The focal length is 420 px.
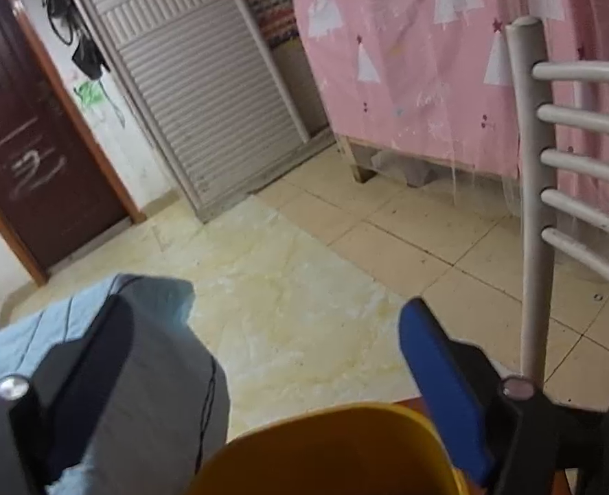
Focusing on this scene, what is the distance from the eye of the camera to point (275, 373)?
1230 mm

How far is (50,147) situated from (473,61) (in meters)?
2.460

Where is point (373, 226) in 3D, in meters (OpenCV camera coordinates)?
(0.266, -0.080, 1.626)

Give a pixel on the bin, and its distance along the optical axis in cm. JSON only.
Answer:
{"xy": [279, 461], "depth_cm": 34.2}

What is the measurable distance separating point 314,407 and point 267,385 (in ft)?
0.605

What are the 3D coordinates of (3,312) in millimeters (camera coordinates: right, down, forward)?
(-1960, 490, 2264)

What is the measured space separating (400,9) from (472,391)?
133.7cm

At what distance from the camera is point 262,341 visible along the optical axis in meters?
1.360

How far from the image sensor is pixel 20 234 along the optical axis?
2341 millimetres

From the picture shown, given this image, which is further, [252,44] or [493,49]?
[252,44]

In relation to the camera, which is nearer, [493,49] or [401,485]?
[401,485]

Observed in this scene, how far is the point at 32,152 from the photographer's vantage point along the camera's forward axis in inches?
88.46

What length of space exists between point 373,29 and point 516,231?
81.9cm

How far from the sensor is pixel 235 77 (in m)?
2.038

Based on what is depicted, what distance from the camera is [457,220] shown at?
1448 millimetres

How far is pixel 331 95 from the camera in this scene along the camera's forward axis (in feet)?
5.416

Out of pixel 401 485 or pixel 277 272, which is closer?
pixel 401 485

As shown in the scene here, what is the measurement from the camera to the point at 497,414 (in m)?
0.075
